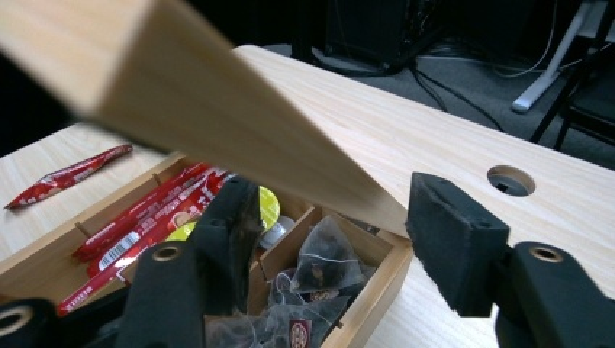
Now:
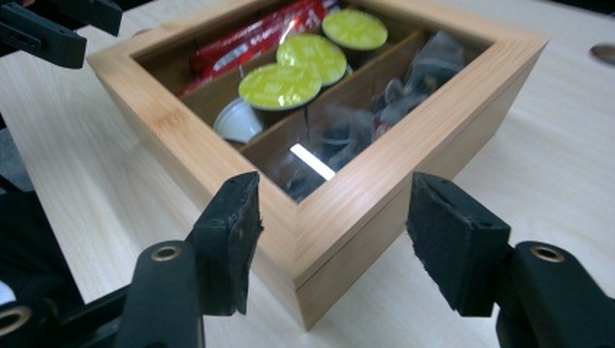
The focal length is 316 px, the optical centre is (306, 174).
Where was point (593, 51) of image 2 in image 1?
[492, 171]
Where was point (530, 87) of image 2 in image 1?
hidden
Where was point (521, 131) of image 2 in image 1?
[425, 284]
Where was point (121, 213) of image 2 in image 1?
out of view
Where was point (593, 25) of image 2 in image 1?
[490, 143]
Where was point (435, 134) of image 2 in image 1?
out of view
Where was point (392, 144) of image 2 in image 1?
out of view
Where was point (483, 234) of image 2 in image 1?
on the gripper
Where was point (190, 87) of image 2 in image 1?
[63, 304]
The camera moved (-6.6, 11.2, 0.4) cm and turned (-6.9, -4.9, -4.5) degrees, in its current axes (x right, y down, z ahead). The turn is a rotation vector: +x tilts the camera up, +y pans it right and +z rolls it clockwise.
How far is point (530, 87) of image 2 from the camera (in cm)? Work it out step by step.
Match in image 1: hidden, so can't triangulate
Depth by eye ≈ 31.0 cm
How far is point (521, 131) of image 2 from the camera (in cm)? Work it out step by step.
Match in image 1: (425, 284)
Lens distortion: small
Corrected for the turn = (425, 284) rotated by (6.9, 4.9, 4.5) degrees = (444, 256)
Disparity in y = 256 − 131 = 125 px
Pixels from centre = 256 − 174 = 82 px
Depth = (focal length × move down − pixels from centre × move ahead) / disparity = (316 × 11.2 − 82 × 0.4) / 125 = (3539.2 − 32.8) / 125 = 3506.4 / 125 = 28.1 cm
